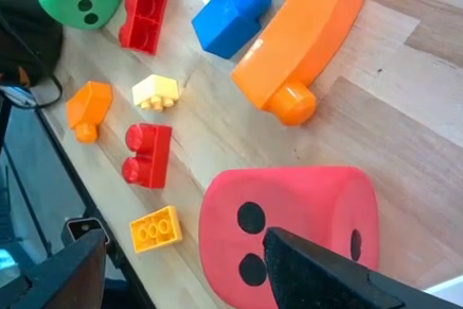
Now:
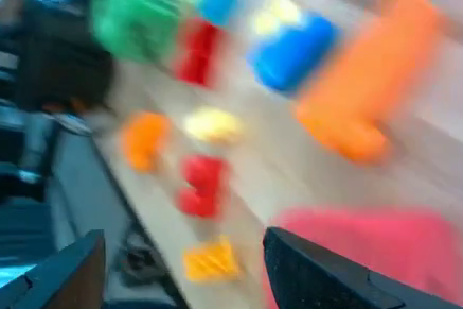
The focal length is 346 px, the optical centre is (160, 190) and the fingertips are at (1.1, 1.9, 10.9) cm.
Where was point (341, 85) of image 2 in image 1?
[275, 46]
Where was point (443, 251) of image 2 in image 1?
[361, 201]
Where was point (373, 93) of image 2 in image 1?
[303, 54]
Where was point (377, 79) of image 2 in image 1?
[307, 39]
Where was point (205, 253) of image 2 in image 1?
[150, 222]
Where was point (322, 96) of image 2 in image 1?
[260, 60]
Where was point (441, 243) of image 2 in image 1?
[359, 193]
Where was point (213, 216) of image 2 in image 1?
[157, 184]
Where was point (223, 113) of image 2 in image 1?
[166, 79]
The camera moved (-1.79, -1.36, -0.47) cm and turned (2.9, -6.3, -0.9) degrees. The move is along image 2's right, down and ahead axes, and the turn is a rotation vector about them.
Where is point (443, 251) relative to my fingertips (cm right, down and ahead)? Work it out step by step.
In image 1: (361, 201)
Lens distortion: small, but the parallax is too slight for a reliable depth
Depth ≈ 17.8 cm
Right of the camera ≈ 14.8 cm
Down from the camera ≈ 3.2 cm
Offset = (right, down, depth) − fingertips = (14.8, 3.2, 17.8) − (1.1, 1.9, 10.9) = (13.7, 1.3, 6.9) cm
Between the fingers? no
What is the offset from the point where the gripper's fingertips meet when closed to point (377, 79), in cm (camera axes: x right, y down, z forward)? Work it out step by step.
In image 1: (307, 39)
Lens distortion: small
Without the rotation = (307, 39) rotated by (-2.9, 6.3, 0.9) degrees = (353, 54)
Parallax in y = 54 − 79 = -25 px
Pixels from centre = 54 − 190 = -136 px
Depth = (focal length × move down − pixels from centre × move ahead) / parallax = (346 × (-1.36) − (-136) × (-0.47)) / (-25) = (-470.56 − 63.92) / (-25) = -534.48 / (-25) = 21.4 cm
Right of the camera ≈ 13.6 cm
Down from the camera ≈ -6.9 cm
Offset = (right, down, depth) − fingertips = (13.6, -6.9, 21.4) − (1.1, 1.9, 10.9) = (12.5, -8.8, 10.5) cm
Between the fingers? no
